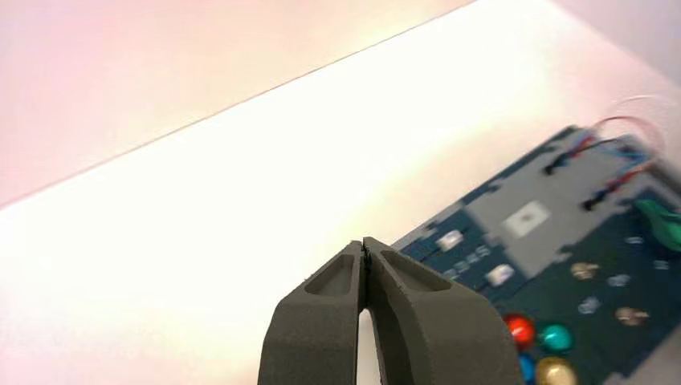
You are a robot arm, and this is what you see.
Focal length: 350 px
Can you tell how far the box located at (553,233) is from the camera?
Roughly 376 millimeters
What is the Euclidean distance between the surface at (368,101) and the box located at (553,233)?
Roughly 336 millimeters
From the camera, how far is the surface at (366,342)?
Roughly 401 millimeters
How much distance lies between the surface at (216,352) and the surface at (144,196), point to point?
Roughly 243 millimeters
By what amount is the surface at (473,26) deeper than the surface at (82,242)?
Roughly 207 millimeters
Range to the surface at (569,84)?
Roughly 594 millimeters
